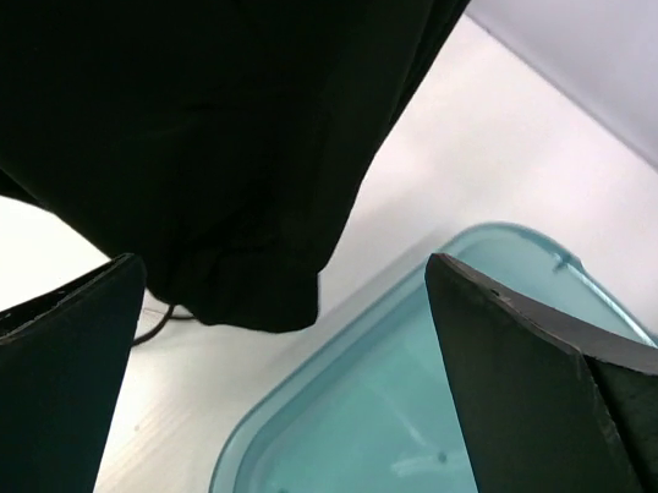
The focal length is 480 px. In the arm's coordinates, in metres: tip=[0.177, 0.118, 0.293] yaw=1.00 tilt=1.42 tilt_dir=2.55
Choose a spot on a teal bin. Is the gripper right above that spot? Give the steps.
Teal bin: pixel (362, 420)
Spot straight below the gripper: (228, 405)
Error right in the picture ~ 0.112 m
Error up in the picture ~ -0.009 m
Picture right, in the arm's axes = (cos(yaw), sin(yaw)) = (cos(1.00), sin(1.00)) = (0.540, 0.841)
Picture up, in the arm's axes = (-sin(yaw), cos(yaw)) = (-0.841, 0.540)
Move = error right * picture right + error up * picture up = 0.112 * (0.540, 0.841) + (-0.009) * (-0.841, 0.540) = (0.068, 0.089) m
Target = tip + move = (0.177, 0.118) + (0.068, 0.089) = (0.245, 0.207) m
Length of the move = sqrt(0.068**2 + 0.089**2) = 0.112 m
Lined up (within 0.02 m)? 0.112 >= 0.02, so no
